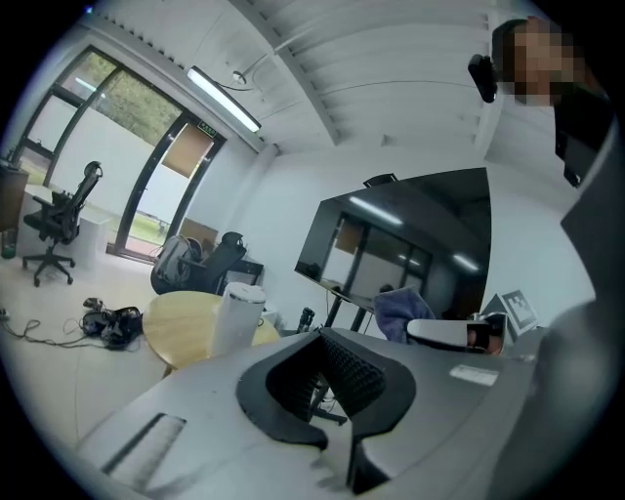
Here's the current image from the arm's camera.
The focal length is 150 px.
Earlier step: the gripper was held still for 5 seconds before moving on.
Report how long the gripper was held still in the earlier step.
The gripper was held still for 5 seconds.

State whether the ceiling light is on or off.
The ceiling light is on.

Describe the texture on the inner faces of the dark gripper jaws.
a raised, grid-like texture

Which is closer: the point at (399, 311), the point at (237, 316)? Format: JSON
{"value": "point at (399, 311)"}

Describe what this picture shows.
A fisheye view from a gripper shows a bright white room with a large dark screen, a round pale wooden table, office chairs, tall windows and a person with a blurred face at the upper right.

